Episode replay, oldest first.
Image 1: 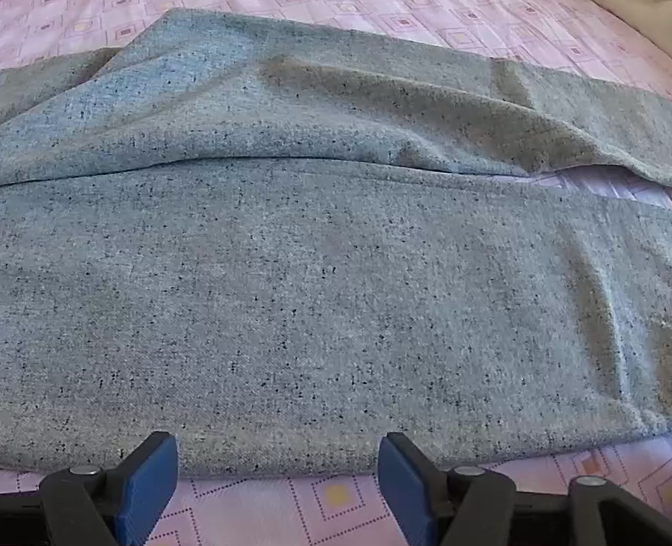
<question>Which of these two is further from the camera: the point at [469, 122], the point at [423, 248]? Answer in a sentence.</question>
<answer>The point at [469, 122] is the more distant one.</answer>
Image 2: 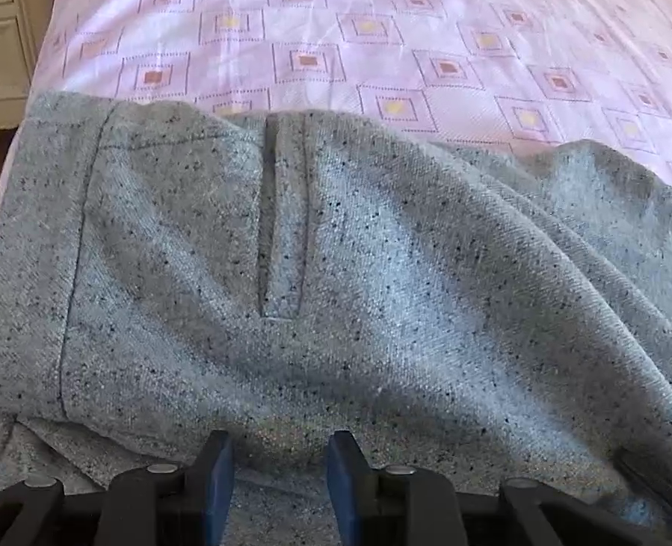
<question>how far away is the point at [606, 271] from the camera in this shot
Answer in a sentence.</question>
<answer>It's 195mm away.</answer>
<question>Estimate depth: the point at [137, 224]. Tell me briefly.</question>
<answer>Depth: 171mm.</answer>
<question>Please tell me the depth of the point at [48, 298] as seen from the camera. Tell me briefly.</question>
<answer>Approximately 159mm.</answer>
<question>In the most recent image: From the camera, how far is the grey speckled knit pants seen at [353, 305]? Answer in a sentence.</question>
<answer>The grey speckled knit pants seen at [353, 305] sit about 163mm away.</answer>
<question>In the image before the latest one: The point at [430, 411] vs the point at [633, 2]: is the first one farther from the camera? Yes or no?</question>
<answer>No</answer>
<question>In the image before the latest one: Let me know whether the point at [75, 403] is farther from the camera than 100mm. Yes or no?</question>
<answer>Yes</answer>
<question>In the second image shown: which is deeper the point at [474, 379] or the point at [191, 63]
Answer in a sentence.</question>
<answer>The point at [191, 63] is the farther one.</answer>
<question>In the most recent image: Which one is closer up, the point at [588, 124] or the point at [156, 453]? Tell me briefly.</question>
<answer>Closer: the point at [156, 453]</answer>
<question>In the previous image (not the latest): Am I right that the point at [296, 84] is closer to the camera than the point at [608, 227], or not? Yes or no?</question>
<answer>No</answer>
